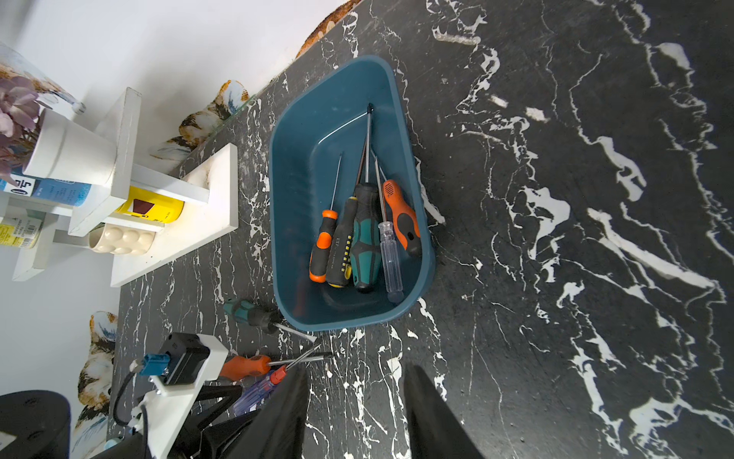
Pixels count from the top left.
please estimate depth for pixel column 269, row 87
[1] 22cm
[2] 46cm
[2]

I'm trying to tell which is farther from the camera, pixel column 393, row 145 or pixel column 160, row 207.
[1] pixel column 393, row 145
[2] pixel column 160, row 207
[2]

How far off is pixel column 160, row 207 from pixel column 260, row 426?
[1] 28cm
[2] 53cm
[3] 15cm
[2]

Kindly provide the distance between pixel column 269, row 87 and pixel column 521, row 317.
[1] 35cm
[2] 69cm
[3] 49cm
[3]

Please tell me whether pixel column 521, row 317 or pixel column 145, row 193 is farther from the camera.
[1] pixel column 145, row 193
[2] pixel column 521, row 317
[1]

